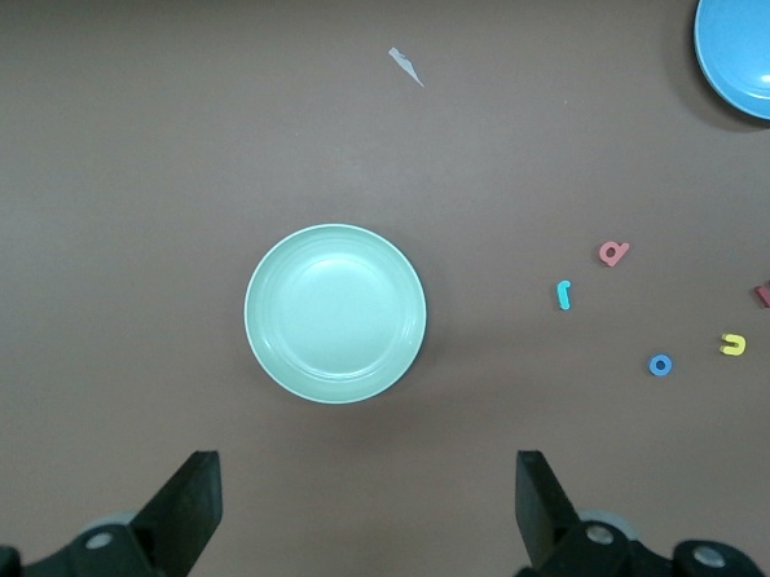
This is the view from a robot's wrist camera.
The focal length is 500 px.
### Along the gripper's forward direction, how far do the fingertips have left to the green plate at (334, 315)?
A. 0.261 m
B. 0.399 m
B.

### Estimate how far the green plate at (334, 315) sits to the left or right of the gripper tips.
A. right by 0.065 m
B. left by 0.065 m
B.

